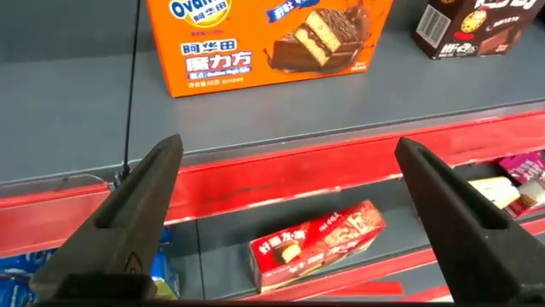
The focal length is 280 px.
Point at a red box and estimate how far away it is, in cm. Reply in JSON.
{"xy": [316, 243], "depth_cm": 47.0}
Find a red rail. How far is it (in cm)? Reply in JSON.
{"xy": [281, 170], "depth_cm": 20.8}
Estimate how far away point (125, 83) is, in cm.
23.6
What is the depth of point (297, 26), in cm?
21.0
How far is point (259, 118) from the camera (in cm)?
21.9
